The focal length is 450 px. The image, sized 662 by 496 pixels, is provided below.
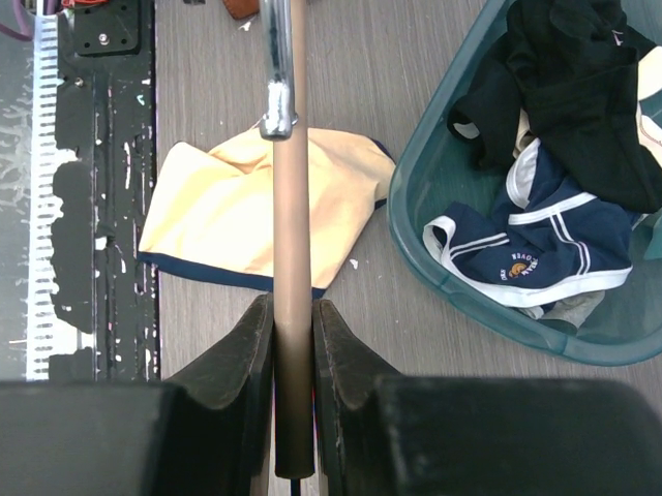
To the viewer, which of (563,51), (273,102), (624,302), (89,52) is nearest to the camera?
(273,102)

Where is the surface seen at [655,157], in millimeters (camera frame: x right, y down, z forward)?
(278, -78, 401)

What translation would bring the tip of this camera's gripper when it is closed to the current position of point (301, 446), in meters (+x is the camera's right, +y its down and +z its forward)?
(0.006, 0.027, -0.045)

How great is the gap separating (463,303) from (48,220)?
1.320ft

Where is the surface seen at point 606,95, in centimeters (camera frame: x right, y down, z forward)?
(22.1, -12.3, 37.3)

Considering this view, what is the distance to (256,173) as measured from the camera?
1.384ft

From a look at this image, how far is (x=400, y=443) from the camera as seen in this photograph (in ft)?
0.115

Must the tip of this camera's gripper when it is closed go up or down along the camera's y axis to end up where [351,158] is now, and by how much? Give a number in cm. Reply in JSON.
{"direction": "up", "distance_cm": 10.4}

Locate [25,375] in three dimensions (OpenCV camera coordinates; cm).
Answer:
(-29.3, 12.2, 40.5)

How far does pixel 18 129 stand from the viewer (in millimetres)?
446

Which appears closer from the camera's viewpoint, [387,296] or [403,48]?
[387,296]

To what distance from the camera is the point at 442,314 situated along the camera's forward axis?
0.429 m

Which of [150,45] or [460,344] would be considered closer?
[460,344]

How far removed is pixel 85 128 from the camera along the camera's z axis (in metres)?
0.448

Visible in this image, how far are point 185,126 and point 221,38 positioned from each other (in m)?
0.106

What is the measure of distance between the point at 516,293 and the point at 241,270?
0.243 m

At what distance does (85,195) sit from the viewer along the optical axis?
1.432 feet

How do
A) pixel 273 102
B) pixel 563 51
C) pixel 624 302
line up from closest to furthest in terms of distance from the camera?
pixel 273 102 → pixel 563 51 → pixel 624 302

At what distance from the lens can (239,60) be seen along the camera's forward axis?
46.9 cm

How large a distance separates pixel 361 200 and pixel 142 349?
0.250 m

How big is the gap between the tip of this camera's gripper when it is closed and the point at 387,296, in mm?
291

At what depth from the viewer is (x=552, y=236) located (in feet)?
1.294

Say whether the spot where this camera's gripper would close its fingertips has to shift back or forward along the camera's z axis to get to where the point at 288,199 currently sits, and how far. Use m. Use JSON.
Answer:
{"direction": "back", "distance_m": 0.031}

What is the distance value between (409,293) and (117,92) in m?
0.365

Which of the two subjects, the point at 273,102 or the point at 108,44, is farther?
the point at 108,44

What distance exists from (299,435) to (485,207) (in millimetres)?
380

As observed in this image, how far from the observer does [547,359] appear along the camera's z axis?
424mm
